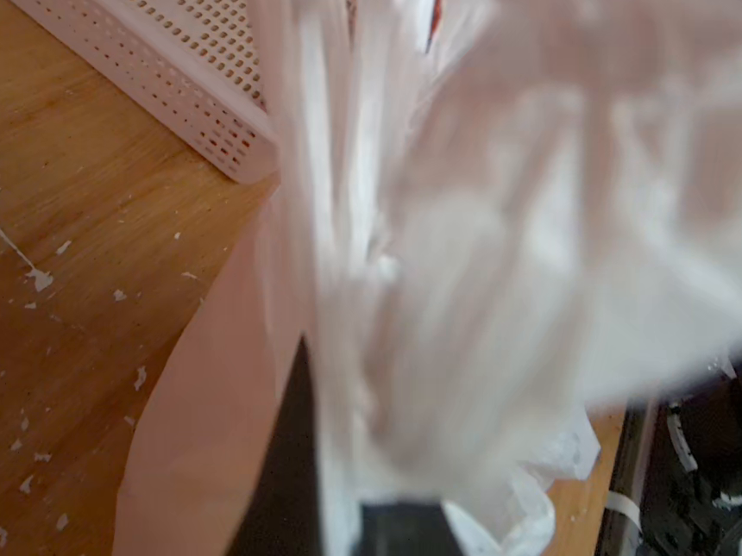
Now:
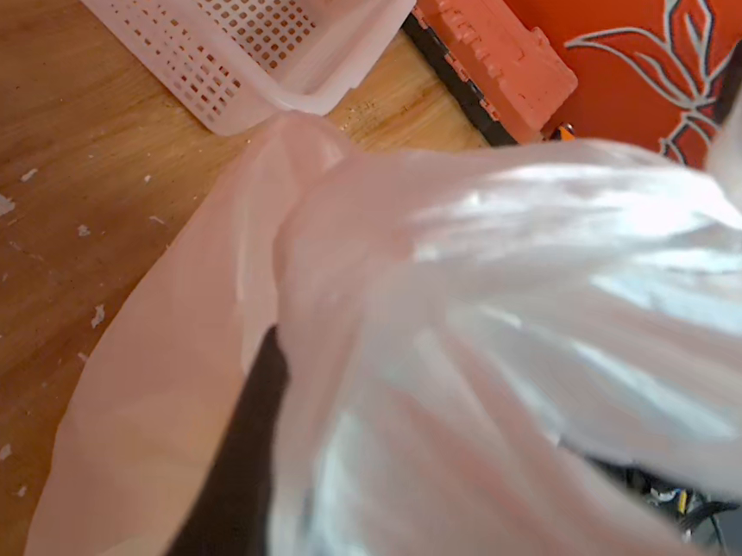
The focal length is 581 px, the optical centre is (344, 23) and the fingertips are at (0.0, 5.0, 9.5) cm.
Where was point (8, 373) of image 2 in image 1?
[59, 444]
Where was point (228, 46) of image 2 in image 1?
[236, 98]
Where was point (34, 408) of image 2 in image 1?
[86, 475]
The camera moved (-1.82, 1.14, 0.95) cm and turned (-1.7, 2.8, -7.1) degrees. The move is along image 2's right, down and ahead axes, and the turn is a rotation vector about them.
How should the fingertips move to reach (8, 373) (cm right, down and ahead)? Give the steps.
In image 1: (59, 444)
Lens distortion: small, but non-square pixels can throw off triangulation
Depth ≈ 27.1 cm
Right of the camera ≈ -15.8 cm
Down from the camera ≈ 15.4 cm
From the fingertips = (right, down, depth) - fingertips = (-15.8, 15.4, 27.1) - (0.0, 5.0, 9.5) = (-15.8, 10.4, 17.6) cm
Between the fingers? no
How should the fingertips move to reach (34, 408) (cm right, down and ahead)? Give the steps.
In image 1: (86, 475)
Lens distortion: small, but non-square pixels can throw off triangulation
Depth ≈ 26.8 cm
Right of the camera ≈ -14.4 cm
Down from the camera ≈ 16.7 cm
From the fingertips = (right, down, depth) - fingertips = (-14.4, 16.7, 26.8) - (0.0, 5.0, 9.5) = (-14.4, 11.7, 17.3) cm
Between the fingers? no
